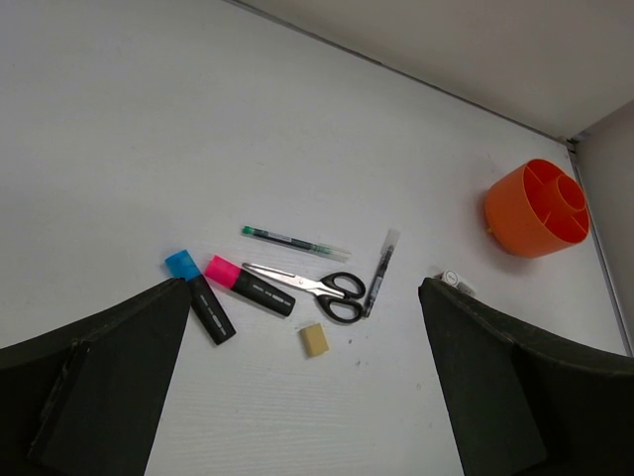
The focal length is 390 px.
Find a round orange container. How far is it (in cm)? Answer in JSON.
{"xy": [536, 212], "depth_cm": 59.3}
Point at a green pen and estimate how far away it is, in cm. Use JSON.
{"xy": [335, 253], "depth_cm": 49.9}
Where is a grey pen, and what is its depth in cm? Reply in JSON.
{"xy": [392, 235], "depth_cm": 55.4}
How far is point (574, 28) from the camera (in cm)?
64.2
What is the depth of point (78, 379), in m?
0.082
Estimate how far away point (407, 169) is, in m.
0.619
